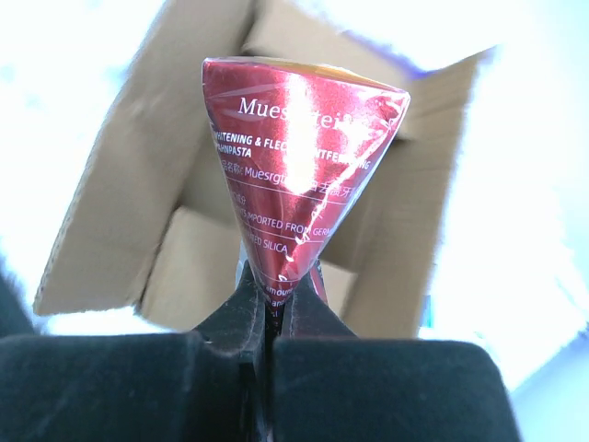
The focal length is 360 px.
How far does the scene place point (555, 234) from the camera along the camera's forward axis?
59.7cm

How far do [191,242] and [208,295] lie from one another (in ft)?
0.118

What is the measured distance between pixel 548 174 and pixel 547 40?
0.667ft

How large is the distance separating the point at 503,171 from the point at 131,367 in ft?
2.100

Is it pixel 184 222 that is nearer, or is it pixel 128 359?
pixel 128 359

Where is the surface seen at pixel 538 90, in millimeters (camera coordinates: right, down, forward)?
(362, -198, 534)

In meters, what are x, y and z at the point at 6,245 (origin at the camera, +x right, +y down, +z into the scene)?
(-0.287, 0.022, 0.353)

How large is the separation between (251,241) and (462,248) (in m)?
0.504

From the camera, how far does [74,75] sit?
0.378 m

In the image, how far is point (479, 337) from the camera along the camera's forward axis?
536mm

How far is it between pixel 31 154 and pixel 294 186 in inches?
15.23

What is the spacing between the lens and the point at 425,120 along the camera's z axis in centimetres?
28.6

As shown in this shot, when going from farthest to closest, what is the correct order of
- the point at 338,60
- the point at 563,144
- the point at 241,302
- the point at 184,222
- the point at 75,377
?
the point at 563,144 > the point at 338,60 > the point at 184,222 > the point at 241,302 > the point at 75,377

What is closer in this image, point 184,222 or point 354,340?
point 354,340

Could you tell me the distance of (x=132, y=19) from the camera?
15.70 inches

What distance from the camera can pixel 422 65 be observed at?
0.523 m

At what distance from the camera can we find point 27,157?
14.25 inches

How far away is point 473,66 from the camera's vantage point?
0.849 feet

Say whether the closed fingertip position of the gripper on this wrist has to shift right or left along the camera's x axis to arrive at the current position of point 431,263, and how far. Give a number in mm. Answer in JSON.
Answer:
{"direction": "right", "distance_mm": 91}

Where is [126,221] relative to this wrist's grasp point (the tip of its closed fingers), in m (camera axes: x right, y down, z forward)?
(-0.102, -0.021, 0.078)

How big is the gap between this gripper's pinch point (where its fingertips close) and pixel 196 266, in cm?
10.3

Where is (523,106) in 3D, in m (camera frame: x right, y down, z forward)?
(0.357, -0.184, 0.565)

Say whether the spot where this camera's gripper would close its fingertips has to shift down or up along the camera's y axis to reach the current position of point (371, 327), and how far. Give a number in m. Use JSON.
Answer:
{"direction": "down", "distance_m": 0.056}

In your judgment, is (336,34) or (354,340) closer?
(354,340)

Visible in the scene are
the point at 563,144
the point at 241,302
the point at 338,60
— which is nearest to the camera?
the point at 241,302

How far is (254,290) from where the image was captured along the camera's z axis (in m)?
0.110

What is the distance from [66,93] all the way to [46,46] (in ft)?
0.167
